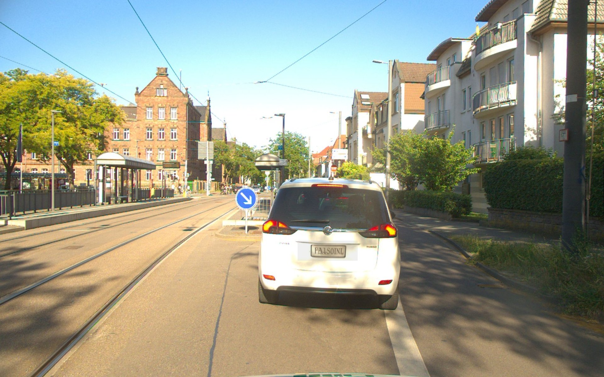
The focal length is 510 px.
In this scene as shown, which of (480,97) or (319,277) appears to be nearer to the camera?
(319,277)

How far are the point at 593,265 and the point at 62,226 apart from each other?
1822 centimetres

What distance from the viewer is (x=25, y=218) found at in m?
18.2

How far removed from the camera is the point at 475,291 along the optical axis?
25.8 ft

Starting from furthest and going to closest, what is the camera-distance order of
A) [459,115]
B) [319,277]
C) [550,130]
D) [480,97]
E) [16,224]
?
[459,115], [480,97], [550,130], [16,224], [319,277]

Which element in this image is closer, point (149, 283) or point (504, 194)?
point (149, 283)

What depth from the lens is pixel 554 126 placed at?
23.8 m

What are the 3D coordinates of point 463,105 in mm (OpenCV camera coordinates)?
(10622, -5207, 34536)

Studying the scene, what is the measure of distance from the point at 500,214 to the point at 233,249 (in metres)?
10.8

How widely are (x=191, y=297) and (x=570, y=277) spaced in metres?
5.57

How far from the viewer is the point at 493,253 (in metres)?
10.7

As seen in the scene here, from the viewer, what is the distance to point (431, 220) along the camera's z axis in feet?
78.5

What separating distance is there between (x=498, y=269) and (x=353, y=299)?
4.76 metres

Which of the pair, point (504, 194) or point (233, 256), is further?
point (504, 194)

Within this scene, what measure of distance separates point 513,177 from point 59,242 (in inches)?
560

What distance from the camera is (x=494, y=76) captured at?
28453 mm

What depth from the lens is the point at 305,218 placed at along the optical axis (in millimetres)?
5928

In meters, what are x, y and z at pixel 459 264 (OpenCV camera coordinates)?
(3.25, 1.61, 10.81)

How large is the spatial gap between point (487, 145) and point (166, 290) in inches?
927

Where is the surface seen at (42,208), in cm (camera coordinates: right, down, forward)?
(-1216, 101, 2335)

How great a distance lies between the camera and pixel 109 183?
108ft

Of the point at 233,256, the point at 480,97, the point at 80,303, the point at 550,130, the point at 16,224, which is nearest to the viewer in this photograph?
the point at 80,303

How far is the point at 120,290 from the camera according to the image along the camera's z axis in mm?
7453
